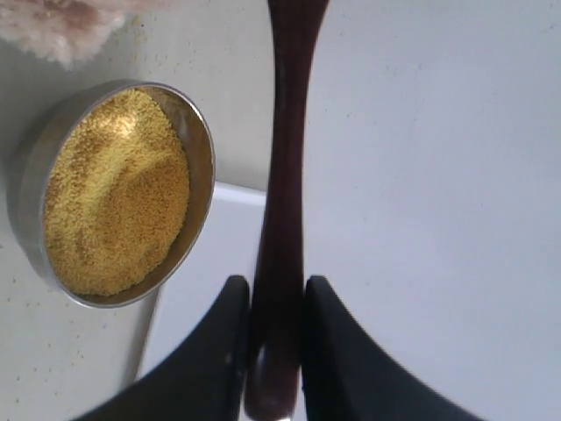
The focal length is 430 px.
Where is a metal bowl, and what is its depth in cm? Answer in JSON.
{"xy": [30, 167], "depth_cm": 21.2}
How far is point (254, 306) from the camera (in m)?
0.103
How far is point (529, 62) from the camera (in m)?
0.435
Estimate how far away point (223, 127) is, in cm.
43.8
